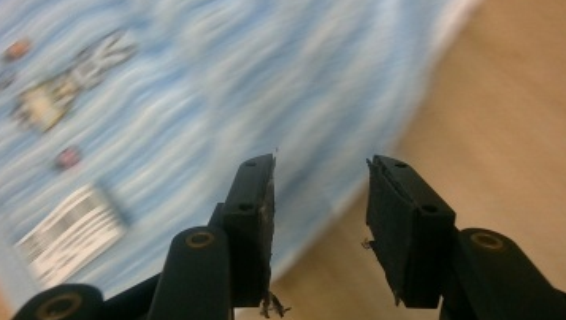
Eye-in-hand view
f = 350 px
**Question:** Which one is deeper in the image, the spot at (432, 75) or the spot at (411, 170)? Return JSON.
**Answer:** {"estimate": "spot at (432, 75)"}

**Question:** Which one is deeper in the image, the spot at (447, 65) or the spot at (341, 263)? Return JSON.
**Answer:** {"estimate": "spot at (447, 65)"}

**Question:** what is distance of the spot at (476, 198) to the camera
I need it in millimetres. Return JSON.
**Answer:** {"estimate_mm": 166}

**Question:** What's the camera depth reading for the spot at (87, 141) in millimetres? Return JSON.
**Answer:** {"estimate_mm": 164}

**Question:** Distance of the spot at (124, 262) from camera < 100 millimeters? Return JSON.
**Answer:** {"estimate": false}

